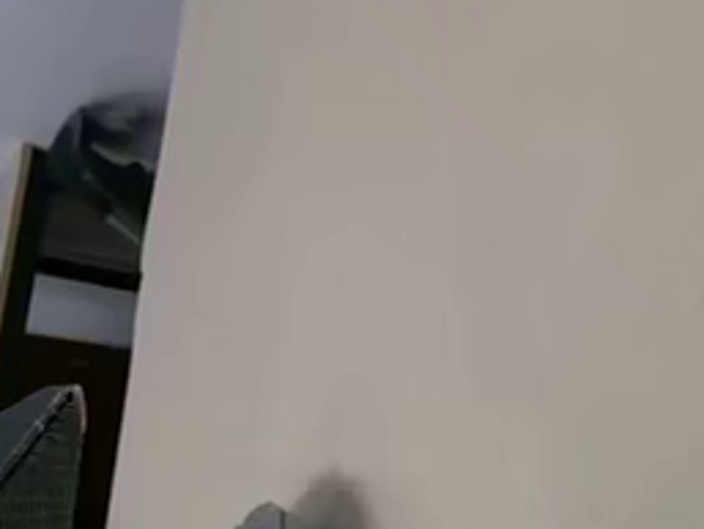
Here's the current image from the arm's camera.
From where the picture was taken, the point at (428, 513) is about 31.6 centimetres away.
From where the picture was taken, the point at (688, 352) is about 23.3 centimetres away.
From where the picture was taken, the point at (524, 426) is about 28.1 centimetres away.
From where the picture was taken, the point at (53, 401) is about 9.5 centimetres away.
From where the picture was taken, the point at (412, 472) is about 32.9 centimetres away.
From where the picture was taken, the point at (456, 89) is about 35.8 centimetres away.
